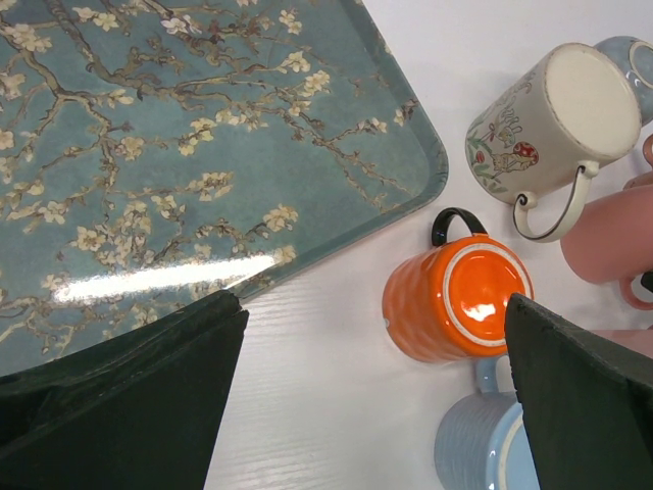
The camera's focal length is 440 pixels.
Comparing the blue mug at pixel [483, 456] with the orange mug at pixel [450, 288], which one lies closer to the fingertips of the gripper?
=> orange mug
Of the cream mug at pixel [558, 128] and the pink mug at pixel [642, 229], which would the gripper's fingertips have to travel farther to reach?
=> pink mug
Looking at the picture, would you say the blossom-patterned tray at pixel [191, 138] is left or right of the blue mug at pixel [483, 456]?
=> left
